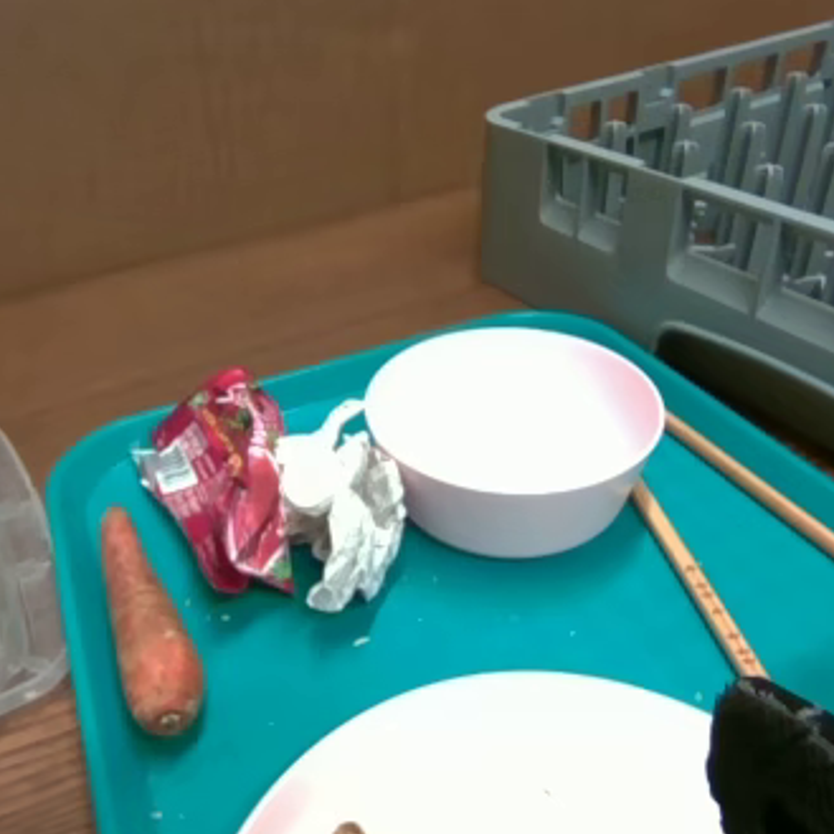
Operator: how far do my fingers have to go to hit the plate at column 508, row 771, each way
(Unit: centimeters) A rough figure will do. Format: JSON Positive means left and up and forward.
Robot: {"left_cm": -6, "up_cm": -13, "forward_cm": 10}
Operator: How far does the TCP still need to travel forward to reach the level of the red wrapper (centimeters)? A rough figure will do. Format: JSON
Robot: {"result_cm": 26}
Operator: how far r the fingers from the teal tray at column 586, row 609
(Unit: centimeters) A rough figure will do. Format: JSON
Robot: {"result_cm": 24}
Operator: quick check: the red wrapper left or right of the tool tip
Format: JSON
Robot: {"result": "left"}
